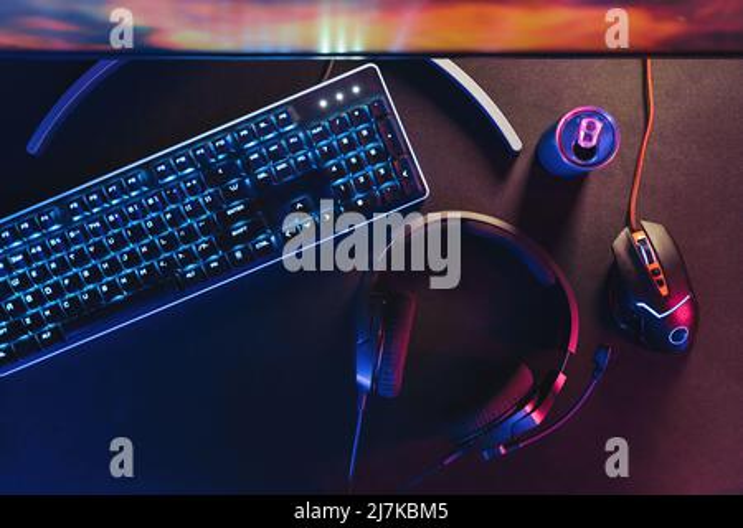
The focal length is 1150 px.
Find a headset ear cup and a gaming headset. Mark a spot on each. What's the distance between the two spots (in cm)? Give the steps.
Headset ear cup: at (395, 342), depth ≈ 98.8 cm
Gaming headset: at (520, 383), depth ≈ 103.3 cm
Gap across the image ≈ 12.1 cm
Depth gap = 103.3 − 98.8 = 4.5 cm
Total distance = √(gap across the image² + depth gap²) = √(12.1² + 4.5²) = 12.9 cm
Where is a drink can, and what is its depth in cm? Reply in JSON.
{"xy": [580, 142], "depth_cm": 98.6}
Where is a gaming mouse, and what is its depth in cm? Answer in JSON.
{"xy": [653, 289], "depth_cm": 98.8}
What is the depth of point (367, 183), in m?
1.00
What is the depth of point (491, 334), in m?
1.05
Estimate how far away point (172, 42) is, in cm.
90.6
